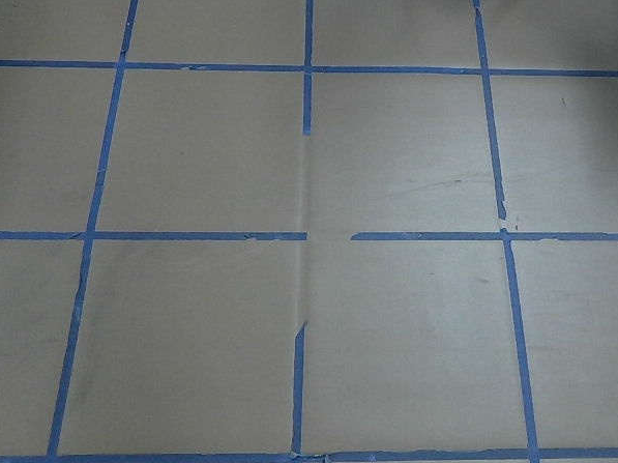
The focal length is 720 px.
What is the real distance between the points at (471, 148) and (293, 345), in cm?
33.1
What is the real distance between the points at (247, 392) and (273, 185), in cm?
24.0
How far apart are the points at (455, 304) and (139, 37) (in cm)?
55.0
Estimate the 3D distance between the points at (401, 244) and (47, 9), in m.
0.58
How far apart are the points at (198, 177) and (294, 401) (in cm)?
29.1
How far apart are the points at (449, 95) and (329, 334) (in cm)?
35.0
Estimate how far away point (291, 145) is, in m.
0.91
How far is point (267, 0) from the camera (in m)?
1.03
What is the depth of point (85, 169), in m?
0.88
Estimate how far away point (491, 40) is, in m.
1.00
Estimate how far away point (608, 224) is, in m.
0.88
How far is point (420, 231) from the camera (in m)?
0.86
